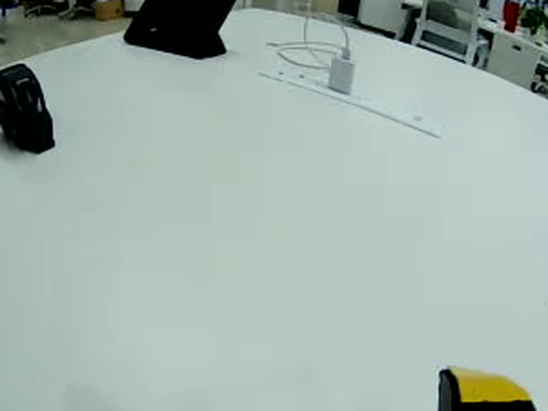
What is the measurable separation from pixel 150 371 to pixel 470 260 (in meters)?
0.274

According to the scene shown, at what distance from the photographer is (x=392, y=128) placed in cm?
50.9

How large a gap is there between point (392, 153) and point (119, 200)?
1.026ft

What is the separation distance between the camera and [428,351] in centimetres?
23.4

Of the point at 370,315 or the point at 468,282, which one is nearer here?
the point at 370,315

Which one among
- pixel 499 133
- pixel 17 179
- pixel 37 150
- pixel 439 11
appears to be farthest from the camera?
pixel 439 11

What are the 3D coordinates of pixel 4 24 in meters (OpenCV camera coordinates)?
(-3.552, -2.516, 3.890)

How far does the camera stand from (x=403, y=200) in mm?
371

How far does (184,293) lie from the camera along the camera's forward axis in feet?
0.813

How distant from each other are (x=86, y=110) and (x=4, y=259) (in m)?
0.275

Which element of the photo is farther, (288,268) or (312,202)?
(312,202)

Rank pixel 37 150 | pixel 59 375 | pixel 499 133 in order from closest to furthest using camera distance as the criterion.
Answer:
pixel 59 375, pixel 37 150, pixel 499 133

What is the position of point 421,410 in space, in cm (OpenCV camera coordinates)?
(9.5, 12.2, 20.0)

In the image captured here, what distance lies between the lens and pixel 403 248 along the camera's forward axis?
31.5 centimetres

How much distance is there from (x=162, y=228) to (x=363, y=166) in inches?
8.98

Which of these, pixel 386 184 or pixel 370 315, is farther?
pixel 386 184

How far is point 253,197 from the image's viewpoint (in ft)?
1.127

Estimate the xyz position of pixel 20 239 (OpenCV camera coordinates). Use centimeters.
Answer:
(-19.8, 2.9, 25.8)

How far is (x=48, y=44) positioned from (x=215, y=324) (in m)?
4.023

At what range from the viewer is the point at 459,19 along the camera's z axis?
8.202 ft

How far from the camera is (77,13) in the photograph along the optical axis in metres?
4.232

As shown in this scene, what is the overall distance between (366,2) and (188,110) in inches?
207.28

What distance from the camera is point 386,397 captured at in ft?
0.675
